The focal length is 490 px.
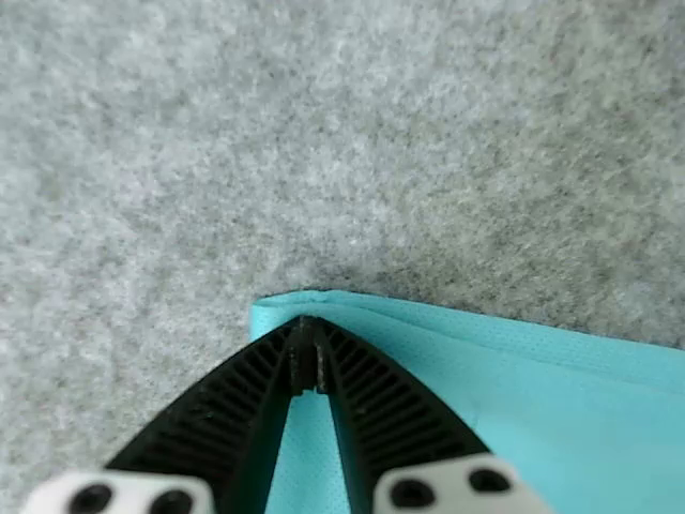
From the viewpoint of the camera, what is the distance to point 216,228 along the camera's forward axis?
11.1cm

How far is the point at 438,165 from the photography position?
10.9 centimetres

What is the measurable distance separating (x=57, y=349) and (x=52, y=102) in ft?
0.191

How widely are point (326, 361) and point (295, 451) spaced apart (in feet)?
0.114

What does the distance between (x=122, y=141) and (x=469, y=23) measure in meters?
0.076

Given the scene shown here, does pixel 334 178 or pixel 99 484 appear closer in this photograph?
pixel 99 484

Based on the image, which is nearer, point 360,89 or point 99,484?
point 99,484

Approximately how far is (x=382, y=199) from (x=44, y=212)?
7.5cm

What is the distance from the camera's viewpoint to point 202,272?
11.4cm

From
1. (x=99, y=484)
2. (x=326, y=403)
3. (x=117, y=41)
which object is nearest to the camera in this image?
(x=99, y=484)

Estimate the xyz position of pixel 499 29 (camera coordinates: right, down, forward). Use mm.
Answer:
(35, -45, 100)

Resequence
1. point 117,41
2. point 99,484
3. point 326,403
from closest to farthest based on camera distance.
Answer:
point 99,484 < point 117,41 < point 326,403

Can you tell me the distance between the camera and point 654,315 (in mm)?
125

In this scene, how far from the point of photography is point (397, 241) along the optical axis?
0.376 ft

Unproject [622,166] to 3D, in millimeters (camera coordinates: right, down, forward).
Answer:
(67, -19, 111)

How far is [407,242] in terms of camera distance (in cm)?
11.5

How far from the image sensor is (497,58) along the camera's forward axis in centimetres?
10.2

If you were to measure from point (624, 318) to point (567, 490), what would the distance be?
51 millimetres

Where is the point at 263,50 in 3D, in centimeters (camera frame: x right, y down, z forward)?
(-1.3, -4.0, 9.9)

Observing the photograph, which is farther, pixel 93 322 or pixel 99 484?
pixel 93 322

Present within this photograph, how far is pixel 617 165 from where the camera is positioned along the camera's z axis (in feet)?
0.364

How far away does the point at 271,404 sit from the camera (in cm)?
9.9
